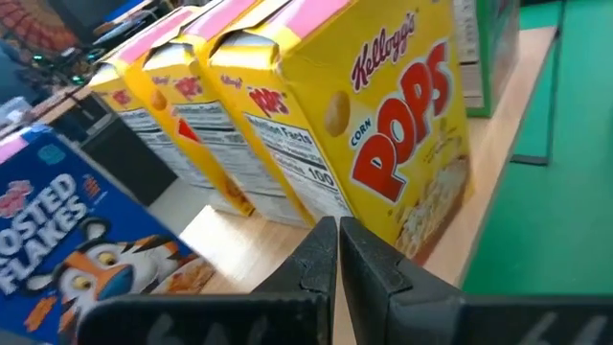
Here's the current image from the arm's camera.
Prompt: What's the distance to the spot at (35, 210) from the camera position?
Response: Its depth is about 130 millimeters.

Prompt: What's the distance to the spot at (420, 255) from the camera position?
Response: Its depth is about 150 millimeters.

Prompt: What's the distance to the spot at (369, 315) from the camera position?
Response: Its depth is about 70 millimeters.

